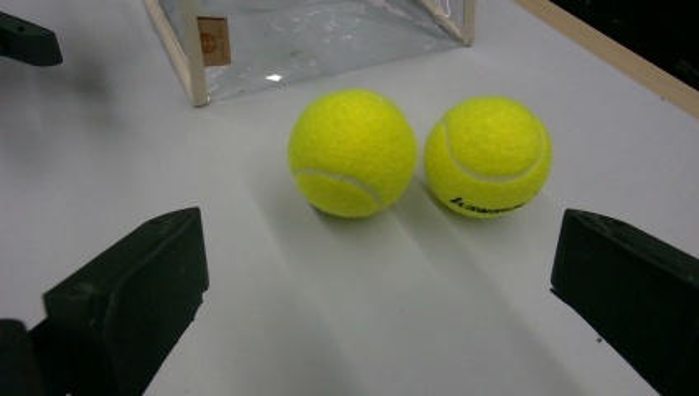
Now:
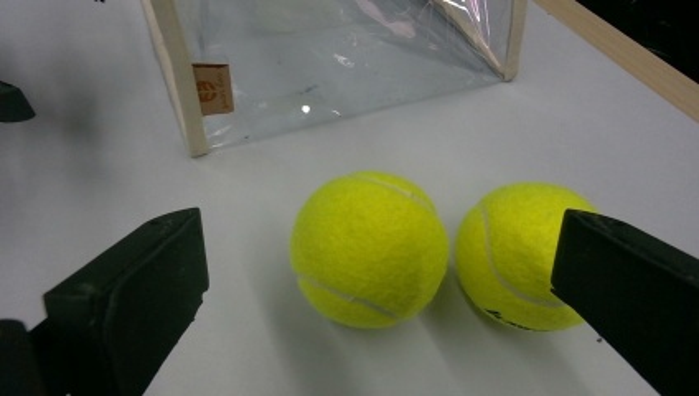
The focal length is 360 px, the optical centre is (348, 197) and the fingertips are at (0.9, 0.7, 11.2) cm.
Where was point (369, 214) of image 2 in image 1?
[351, 109]
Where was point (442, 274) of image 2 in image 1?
[412, 164]
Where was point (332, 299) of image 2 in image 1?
[324, 181]
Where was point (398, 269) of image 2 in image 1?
[376, 149]
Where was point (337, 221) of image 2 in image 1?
[325, 117]
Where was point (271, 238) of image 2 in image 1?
[268, 164]
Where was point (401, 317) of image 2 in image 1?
[380, 198]
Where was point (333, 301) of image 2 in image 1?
[326, 182]
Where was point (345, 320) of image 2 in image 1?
[335, 208]
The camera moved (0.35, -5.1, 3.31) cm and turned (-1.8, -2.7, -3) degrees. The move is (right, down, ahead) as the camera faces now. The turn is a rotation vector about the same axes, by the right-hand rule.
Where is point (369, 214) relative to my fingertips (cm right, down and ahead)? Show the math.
Match in image 1: (351, 109)
Lens distortion: small
With the camera's turn undone = (351, 109) rotated by (1.8, 2.7, 3) degrees = (373, 97)
Disparity in y = 97 - 214 = -117 px
Pixels from centre = 97 - 197 = -100 px
Depth = (focal length * move down - pixels from centre * move ahead) / disparity = (360 * (-5.1) - (-100) * 3.31) / (-117) = (-1836 - (-331)) / (-117) = -1505 / (-117) = 12.9 cm
Right of the camera = (x - centre x) * depth / focal length = (369 - 348) * 12.9 / 360 = 0.8 cm
Down from the camera = (y - centre y) * depth / focal length = (214 - 197) * 12.9 / 360 = 0.6 cm
From the fingertips = (right, down, depth) - fingertips = (0.8, 0.6, 12.9) - (0.9, 0.7, 11.2) = (-0.1, -0.1, 1.7) cm
Between the fingers? no
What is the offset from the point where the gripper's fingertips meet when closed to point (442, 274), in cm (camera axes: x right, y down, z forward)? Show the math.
Match in image 1: (412, 164)
Lens distortion: small
With the camera's turn undone = (412, 164) rotated by (1.8, 2.7, 3) degrees = (432, 156)
Disparity in y = 156 - 274 = -118 px
Pixels from centre = 156 - 197 = -41 px
Depth = (focal length * move down - pixels from centre * move ahead) / disparity = (360 * (-5.1) - (-41) * 3.31) / (-118) = (-1836 - (-135.71)) / (-118) = -1700.29 / (-118) = 14.4 cm
Right of the camera = (x - centre x) * depth / focal length = (442 - 348) * 14.4 / 360 = 3.8 cm
Down from the camera = (y - centre y) * depth / focal length = (274 - 197) * 14.4 / 360 = 3.1 cm
From the fingertips = (right, down, depth) - fingertips = (3.8, 3.1, 14.4) - (0.9, 0.7, 11.2) = (2.9, 2.4, 3.2) cm
Between the fingers? no
